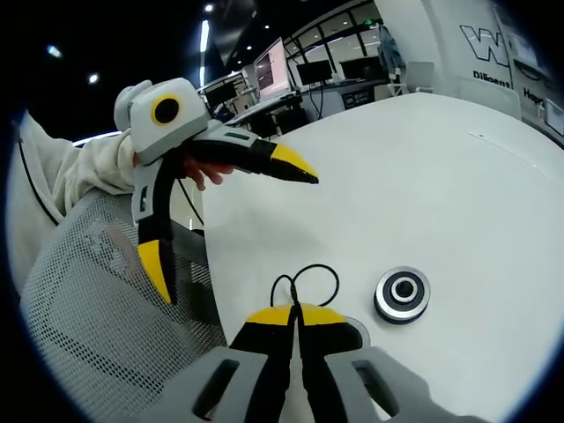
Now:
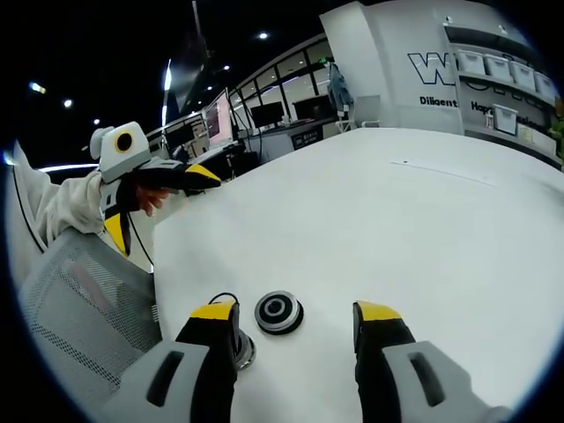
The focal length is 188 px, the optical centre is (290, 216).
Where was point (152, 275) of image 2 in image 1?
[201, 238]
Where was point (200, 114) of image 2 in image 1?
[240, 73]
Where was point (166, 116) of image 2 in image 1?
[204, 77]
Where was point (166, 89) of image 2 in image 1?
[203, 50]
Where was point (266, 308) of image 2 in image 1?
[394, 290]
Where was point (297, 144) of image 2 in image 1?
[348, 103]
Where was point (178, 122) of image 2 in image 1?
[217, 82]
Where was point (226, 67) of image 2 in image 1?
[266, 27]
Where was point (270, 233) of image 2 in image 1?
[362, 190]
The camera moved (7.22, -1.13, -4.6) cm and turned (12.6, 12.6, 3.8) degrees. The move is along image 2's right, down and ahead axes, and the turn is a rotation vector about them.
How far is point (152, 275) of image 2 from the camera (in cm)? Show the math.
In image 1: (201, 238)
Lens distortion: too large to triangulate
Depth by eye: about 27.6 cm
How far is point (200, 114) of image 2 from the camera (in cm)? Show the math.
In image 1: (240, 73)
Lens distortion: too large to triangulate
Depth by eye: about 399.2 cm
